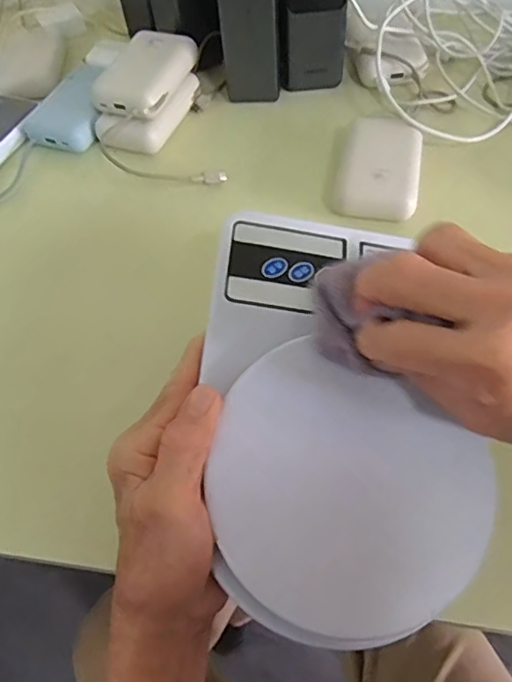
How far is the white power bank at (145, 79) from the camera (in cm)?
48.8
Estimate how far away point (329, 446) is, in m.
0.264
